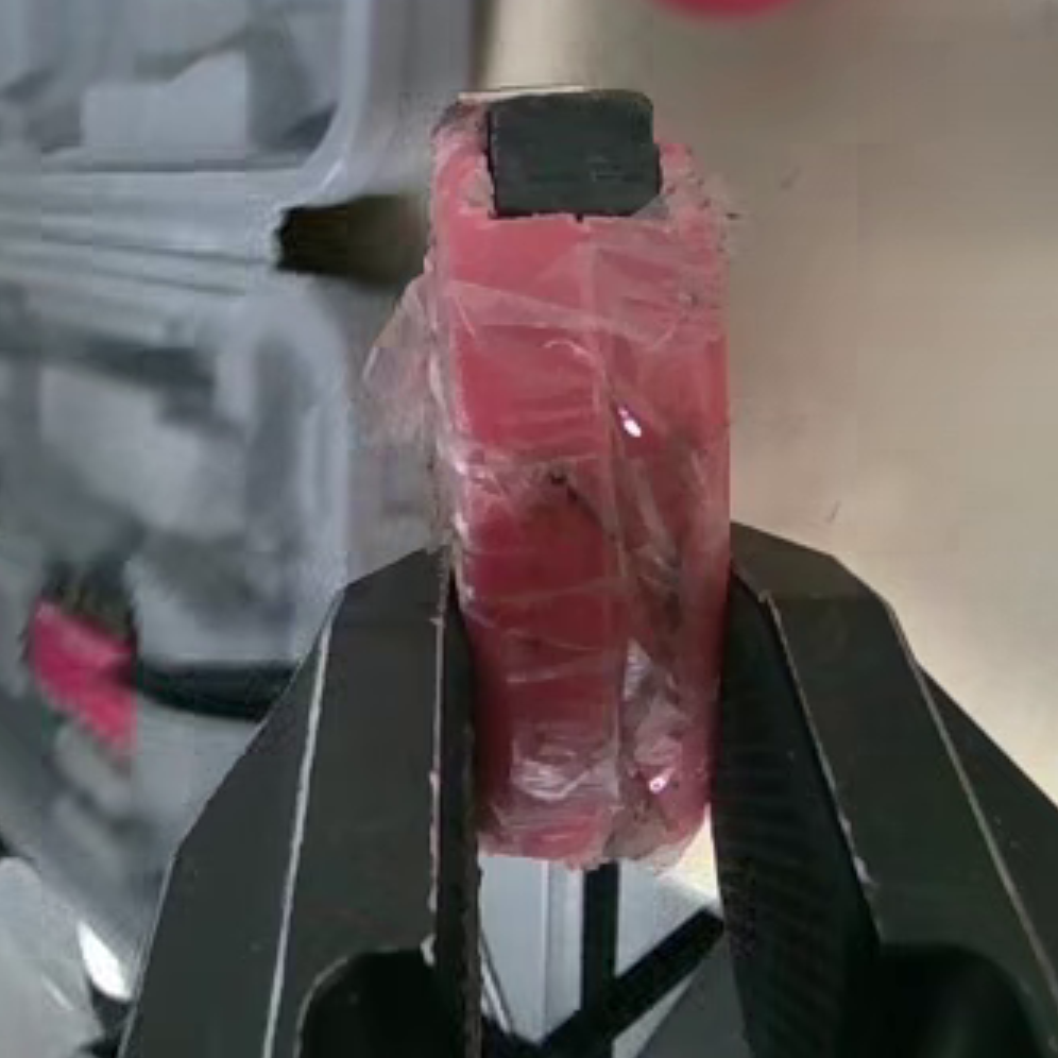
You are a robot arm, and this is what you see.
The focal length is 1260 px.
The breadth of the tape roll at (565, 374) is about eighteen millimetres.
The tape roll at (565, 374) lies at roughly seventy-six millimetres from the camera.
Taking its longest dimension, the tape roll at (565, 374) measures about fifty-three millimetres.
